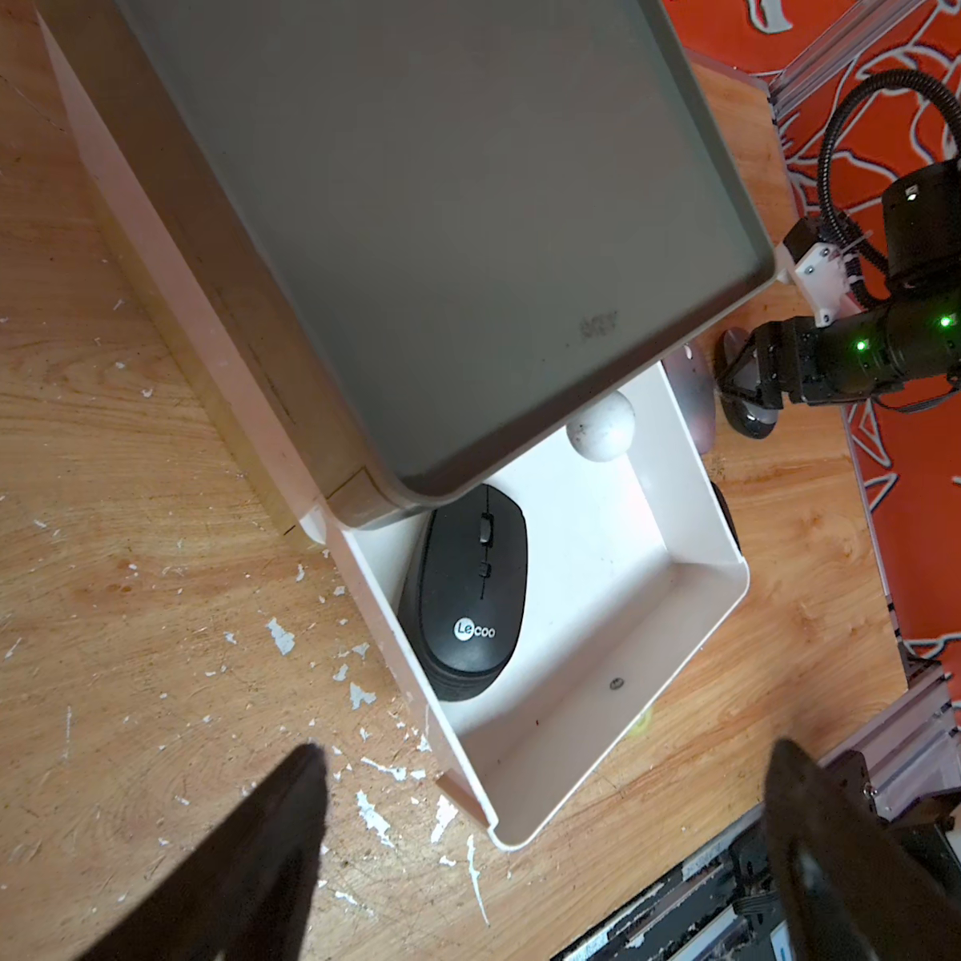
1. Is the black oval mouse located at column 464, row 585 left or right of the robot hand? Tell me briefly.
My answer: left.
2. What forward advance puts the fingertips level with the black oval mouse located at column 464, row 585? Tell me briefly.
Around 0.141m to go.
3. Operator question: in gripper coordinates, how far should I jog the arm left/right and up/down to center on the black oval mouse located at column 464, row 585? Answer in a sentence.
It's 0.037m left and 0.074m down in the gripper's frame.
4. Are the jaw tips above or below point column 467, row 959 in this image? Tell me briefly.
The jaw tips appear above point column 467, row 959 in the image.
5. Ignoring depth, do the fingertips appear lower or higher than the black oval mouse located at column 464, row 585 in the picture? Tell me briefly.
In the picture, the fingertips appear lower than the black oval mouse located at column 464, row 585.
